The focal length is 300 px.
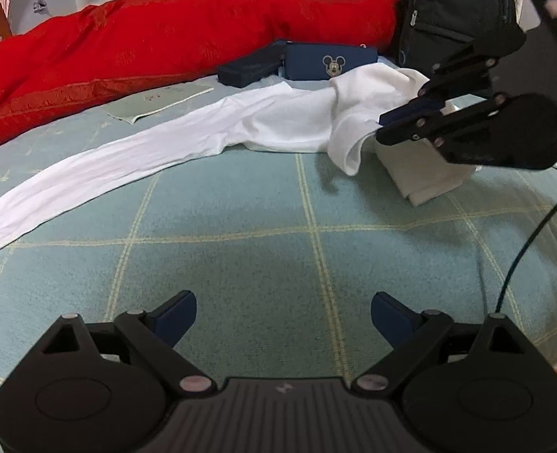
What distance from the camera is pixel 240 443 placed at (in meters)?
0.04

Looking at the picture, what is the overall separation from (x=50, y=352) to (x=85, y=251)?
200 mm

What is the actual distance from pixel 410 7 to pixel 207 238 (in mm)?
779

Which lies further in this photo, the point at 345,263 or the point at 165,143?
the point at 165,143

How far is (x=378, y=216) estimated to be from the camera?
25.8cm

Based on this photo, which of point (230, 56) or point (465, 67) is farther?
point (230, 56)

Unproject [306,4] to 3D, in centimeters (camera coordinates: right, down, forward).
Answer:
(7.1, -57.4, 62.5)

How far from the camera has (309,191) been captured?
0.28 meters

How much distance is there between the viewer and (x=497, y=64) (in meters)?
0.14

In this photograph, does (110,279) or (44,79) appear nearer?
(110,279)

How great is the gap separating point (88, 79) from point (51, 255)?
0.46 m

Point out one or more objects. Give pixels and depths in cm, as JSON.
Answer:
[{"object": "navy pouch", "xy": [328, 62], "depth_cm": 54.7}, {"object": "white garment", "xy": [134, 161], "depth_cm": 32.8}, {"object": "pale green checked bedspread", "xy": [247, 210], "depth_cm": 26.5}, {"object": "black backpack", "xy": [453, 12], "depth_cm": 51.1}, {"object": "red quilt", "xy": [166, 48], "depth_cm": 55.2}]

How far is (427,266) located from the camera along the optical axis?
0.22m

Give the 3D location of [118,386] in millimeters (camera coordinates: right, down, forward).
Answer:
(-35, 35, 53)

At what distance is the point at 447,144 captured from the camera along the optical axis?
160 millimetres

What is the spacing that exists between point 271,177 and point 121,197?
0.16 metres

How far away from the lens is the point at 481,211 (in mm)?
263

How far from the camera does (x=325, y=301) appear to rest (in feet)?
0.65
